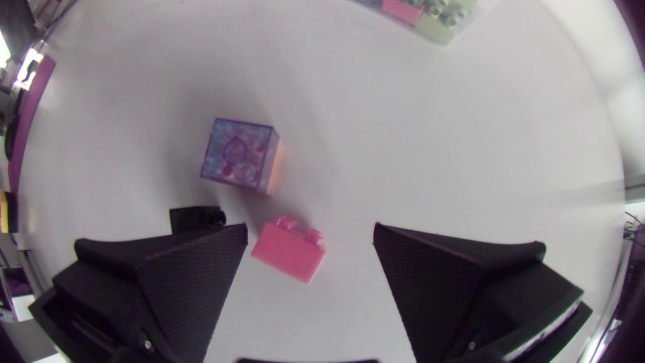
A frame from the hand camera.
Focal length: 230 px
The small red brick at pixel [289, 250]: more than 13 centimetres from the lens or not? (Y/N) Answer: N
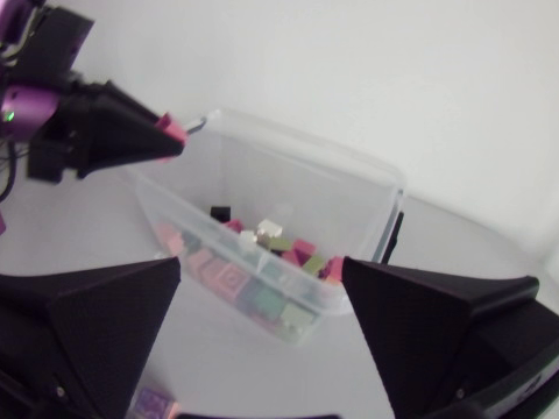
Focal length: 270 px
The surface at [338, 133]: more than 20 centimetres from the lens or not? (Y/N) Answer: Y
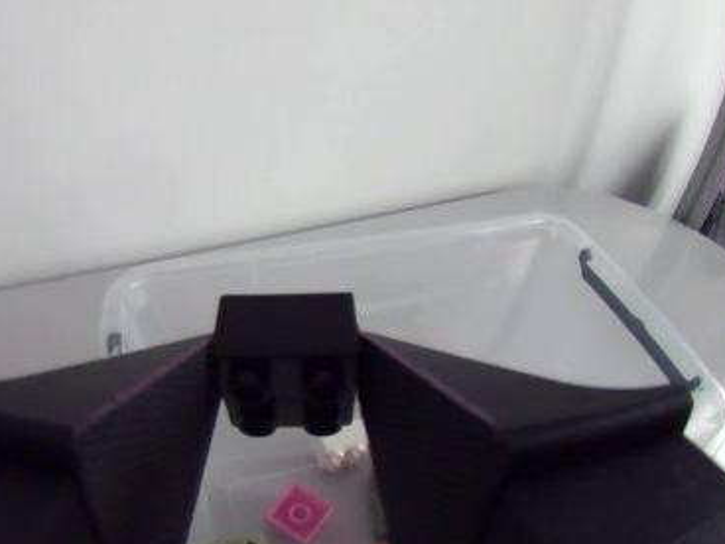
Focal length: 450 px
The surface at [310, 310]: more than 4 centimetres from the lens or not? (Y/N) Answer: Y
